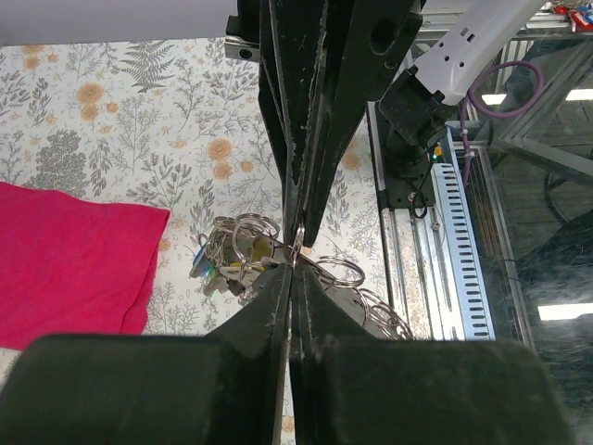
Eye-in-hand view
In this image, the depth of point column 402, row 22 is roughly 11 centimetres.
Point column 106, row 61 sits 65 centimetres from the camera.
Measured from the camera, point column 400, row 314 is 48 centimetres away.
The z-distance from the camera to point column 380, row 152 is 57 centimetres.
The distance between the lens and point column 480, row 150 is 59 centimetres.
